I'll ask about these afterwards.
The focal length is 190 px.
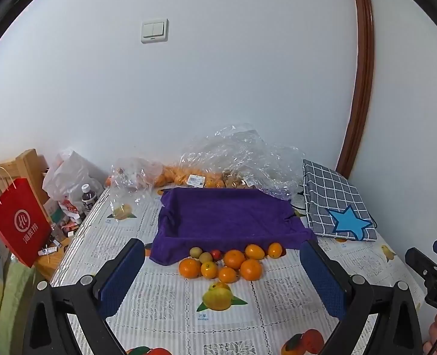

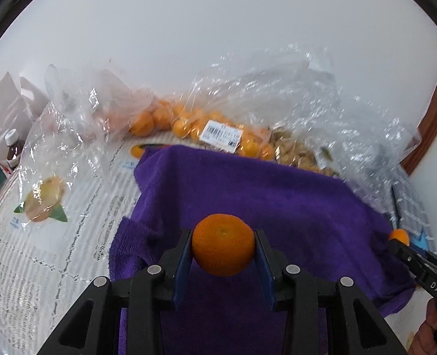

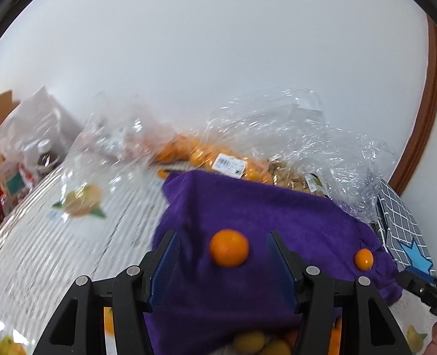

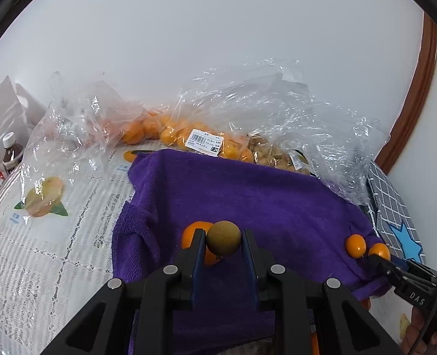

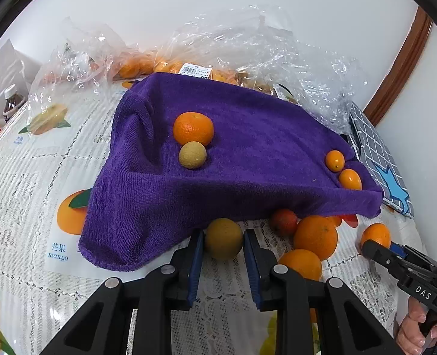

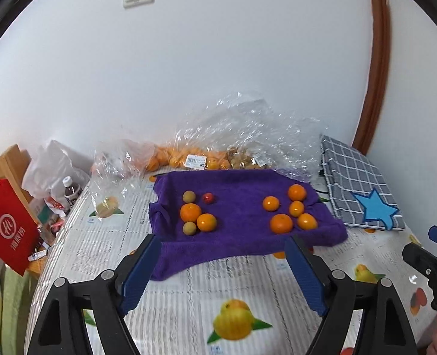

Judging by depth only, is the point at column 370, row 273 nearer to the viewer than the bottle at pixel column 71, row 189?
yep
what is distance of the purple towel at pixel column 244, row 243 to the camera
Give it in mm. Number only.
269
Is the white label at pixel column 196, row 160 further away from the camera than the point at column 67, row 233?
yep
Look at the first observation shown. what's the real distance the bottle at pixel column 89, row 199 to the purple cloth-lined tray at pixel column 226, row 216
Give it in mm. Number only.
459
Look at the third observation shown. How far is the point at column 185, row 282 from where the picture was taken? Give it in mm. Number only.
133
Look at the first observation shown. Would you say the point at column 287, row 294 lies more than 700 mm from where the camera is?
nope
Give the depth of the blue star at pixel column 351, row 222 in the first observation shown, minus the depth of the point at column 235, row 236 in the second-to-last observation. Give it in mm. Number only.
327
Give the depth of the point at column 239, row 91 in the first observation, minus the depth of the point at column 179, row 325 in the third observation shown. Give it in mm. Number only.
490
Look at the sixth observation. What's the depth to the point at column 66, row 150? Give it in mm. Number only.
529
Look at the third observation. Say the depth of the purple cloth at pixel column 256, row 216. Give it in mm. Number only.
267
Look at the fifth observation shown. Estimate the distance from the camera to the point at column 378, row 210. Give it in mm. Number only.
223
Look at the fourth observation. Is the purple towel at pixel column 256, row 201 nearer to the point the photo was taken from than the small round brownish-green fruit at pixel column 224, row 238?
nope
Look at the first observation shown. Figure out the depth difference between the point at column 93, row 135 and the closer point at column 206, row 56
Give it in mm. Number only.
89
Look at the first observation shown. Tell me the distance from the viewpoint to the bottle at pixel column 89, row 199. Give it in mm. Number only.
511
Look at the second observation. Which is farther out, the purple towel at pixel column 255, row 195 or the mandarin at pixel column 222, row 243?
purple towel
